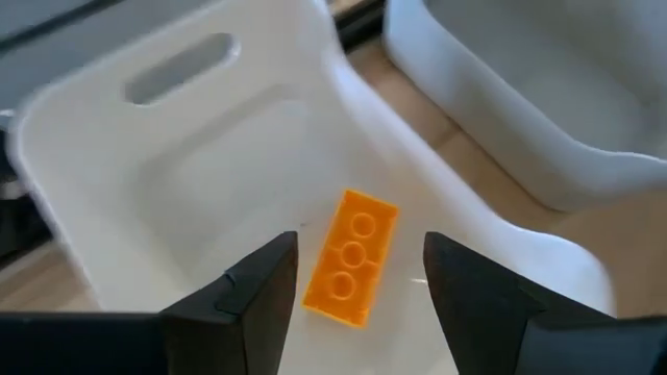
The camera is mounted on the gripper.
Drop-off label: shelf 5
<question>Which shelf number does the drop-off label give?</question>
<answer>The label gives shelf 5.</answer>
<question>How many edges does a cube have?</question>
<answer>A cube has twelve edges.</answer>
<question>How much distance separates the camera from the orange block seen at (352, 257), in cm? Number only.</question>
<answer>16.9</answer>
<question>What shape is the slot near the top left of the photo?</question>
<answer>It is a long, narrow slot with rounded ends.</answer>
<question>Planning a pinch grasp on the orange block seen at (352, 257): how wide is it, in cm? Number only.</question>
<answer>3.1</answer>
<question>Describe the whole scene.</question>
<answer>A black two-fingered gripper is above a white plastic tray with an orange toy brick in it. Part of another pale container is at the top right, and a light brown surface shows underneath.</answer>
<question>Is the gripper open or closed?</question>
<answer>The gripper is open, with a gap between its two fingers.</answer>
